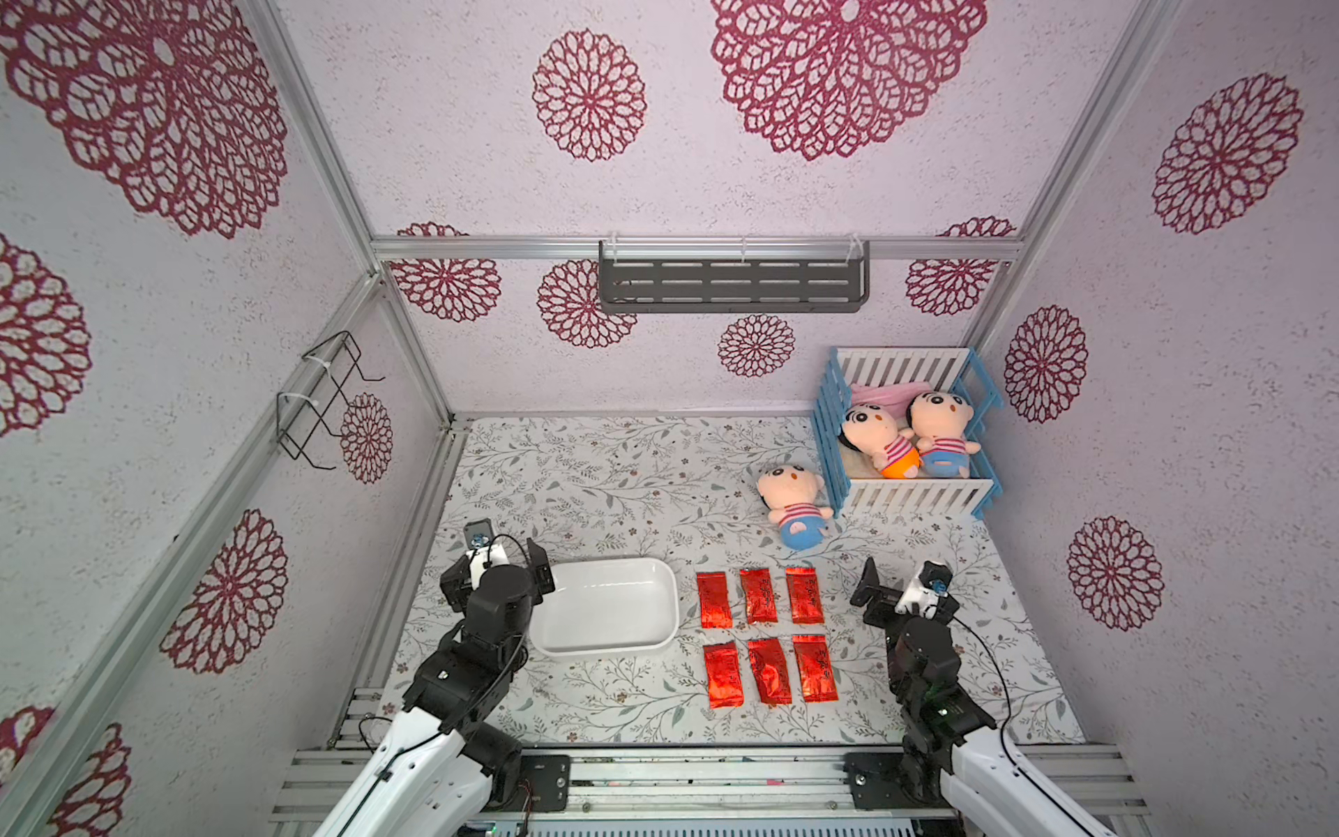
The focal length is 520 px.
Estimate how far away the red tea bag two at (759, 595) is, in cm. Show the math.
True size ≈ 9.2 cm
Endpoints: (755, 569), (763, 621)
Apparent size = √((763 - 755)² + (621 - 569)²) = 53 px
Distance = focal length · true size / apparent size = 520 · 9.2 / 53 = 90.3 cm
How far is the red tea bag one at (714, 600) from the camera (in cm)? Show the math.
True size ≈ 10.4 cm
Endpoints: (712, 571), (717, 628)
Apparent size = √((717 - 712)² + (628 - 571)²) = 57 px
Distance = focal length · true size / apparent size = 520 · 10.4 / 57 = 94.9 cm
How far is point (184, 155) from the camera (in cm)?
60.0
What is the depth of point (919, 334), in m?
1.131
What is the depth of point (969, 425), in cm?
103.8
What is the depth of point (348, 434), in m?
0.911
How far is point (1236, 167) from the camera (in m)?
0.623
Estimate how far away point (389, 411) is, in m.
1.050
